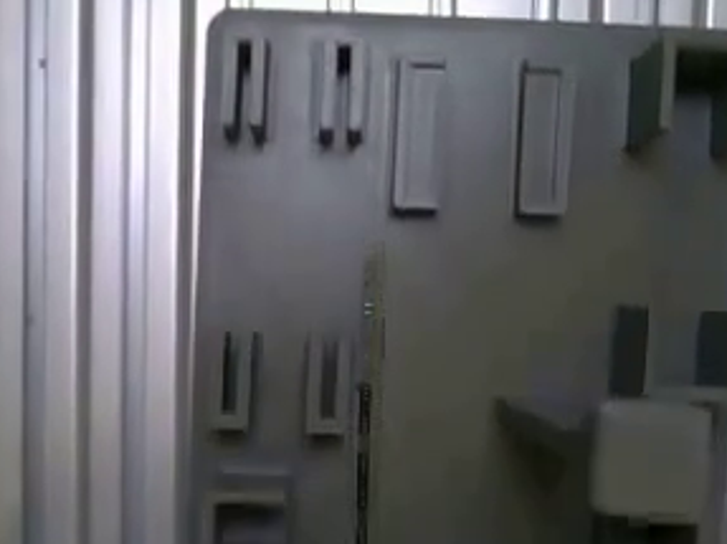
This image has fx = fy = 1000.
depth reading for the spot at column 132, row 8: 0.398 m
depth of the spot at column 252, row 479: 0.369 m
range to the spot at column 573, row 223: 0.391 m
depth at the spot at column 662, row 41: 0.361 m
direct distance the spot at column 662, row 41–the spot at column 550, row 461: 0.157 m
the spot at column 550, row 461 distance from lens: 0.386 m
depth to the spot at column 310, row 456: 0.382 m
